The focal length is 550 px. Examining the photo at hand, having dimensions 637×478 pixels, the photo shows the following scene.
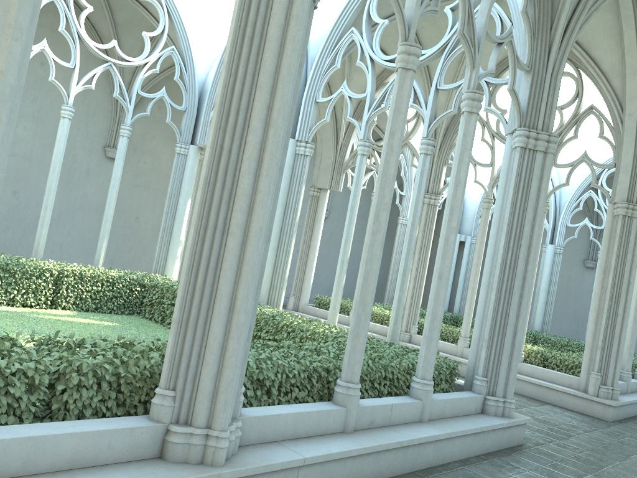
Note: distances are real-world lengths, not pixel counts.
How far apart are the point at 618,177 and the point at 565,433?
206 inches

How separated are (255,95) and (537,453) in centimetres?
579

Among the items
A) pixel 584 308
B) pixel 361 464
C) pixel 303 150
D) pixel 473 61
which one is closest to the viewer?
pixel 361 464

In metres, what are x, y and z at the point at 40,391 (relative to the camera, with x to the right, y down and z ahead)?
(-1.78, 0.98, 3.53)

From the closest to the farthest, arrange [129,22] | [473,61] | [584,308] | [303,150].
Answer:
[473,61]
[303,150]
[129,22]
[584,308]

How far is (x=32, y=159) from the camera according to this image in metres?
14.7

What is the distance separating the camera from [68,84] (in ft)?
49.8

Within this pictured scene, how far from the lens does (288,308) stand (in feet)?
53.2

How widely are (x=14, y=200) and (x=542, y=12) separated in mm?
13272

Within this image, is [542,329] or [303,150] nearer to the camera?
[303,150]

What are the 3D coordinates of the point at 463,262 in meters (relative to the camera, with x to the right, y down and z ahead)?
(5.80, 0.93, 22.01)

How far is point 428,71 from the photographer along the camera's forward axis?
43.8ft

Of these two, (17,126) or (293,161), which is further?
(17,126)

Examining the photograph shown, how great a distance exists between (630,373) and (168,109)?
1173cm

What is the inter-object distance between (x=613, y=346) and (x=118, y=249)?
13.3m

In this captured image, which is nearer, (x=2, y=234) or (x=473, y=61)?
(x=473, y=61)

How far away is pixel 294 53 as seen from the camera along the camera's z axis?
3.91m

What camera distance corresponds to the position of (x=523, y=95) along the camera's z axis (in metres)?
7.30

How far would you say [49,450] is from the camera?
3186mm

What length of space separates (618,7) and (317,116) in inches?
330

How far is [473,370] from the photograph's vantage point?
7.35 metres

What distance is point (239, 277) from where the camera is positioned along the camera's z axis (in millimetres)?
3841

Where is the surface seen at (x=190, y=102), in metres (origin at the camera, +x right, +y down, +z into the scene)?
(-3.05, -3.25, 13.15)
